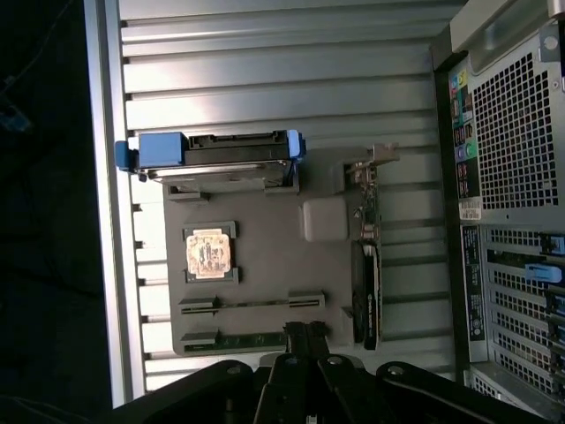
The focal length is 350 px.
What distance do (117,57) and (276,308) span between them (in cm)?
31.7

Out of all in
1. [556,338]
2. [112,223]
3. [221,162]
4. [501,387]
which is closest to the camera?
[221,162]

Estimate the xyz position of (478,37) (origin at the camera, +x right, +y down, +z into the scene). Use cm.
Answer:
(16.7, -15.1, 29.1)

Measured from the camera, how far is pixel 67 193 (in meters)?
1.180

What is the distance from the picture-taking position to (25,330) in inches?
46.82

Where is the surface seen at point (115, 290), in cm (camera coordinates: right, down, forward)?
(-17.7, 7.9, 36.8)

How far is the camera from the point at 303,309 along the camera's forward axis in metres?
0.362

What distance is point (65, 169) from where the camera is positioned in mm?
1182

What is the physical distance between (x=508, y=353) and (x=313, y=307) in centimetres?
18.7

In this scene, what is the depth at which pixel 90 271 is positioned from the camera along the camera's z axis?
1.179 m

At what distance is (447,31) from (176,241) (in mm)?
337

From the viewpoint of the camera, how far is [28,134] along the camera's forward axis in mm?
1188

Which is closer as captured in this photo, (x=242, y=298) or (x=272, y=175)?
(x=272, y=175)

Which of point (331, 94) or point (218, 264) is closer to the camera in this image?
point (218, 264)

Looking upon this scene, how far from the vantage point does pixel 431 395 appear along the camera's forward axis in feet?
0.282

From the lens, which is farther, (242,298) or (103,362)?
(103,362)

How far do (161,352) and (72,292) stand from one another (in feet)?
3.308

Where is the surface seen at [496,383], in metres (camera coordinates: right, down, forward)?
(0.198, 0.154, 0.316)

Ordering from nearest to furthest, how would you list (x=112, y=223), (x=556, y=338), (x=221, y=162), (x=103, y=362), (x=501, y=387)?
1. (x=221, y=162)
2. (x=556, y=338)
3. (x=501, y=387)
4. (x=112, y=223)
5. (x=103, y=362)

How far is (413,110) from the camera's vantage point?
1.235ft

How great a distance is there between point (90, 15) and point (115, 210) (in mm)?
210

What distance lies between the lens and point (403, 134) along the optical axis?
37.7 centimetres

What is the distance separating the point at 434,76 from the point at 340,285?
0.783 ft
